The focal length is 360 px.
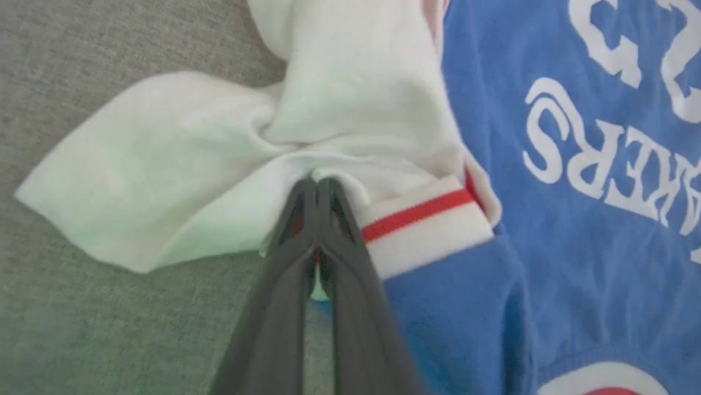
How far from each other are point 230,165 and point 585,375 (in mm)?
166

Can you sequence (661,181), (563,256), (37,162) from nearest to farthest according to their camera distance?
(37,162) < (563,256) < (661,181)

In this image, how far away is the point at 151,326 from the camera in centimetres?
9.3

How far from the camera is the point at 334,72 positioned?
85mm

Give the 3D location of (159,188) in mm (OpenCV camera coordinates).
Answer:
(-50, -2, 87)

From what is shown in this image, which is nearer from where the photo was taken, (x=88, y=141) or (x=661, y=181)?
(x=88, y=141)

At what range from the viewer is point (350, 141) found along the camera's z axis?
0.096 m

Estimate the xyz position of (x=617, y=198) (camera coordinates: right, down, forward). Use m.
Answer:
(0.119, 0.000, 0.173)

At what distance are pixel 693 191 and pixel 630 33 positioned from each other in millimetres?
90

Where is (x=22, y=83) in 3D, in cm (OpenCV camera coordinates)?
(-8.2, -2.8, 7.6)

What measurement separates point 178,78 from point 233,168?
0.029 meters

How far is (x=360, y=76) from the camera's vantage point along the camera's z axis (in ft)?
0.281

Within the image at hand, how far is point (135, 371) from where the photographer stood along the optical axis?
9.2cm

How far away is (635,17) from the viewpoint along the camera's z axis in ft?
0.616

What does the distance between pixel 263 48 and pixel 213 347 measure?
0.293ft

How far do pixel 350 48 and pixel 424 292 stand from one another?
6.2cm

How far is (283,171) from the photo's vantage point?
94 millimetres

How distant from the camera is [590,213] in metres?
0.165

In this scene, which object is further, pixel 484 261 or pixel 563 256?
pixel 563 256

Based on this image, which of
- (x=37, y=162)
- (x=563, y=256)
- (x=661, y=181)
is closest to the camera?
(x=37, y=162)

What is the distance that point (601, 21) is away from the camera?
0.174 meters

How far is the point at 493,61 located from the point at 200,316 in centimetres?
13.8
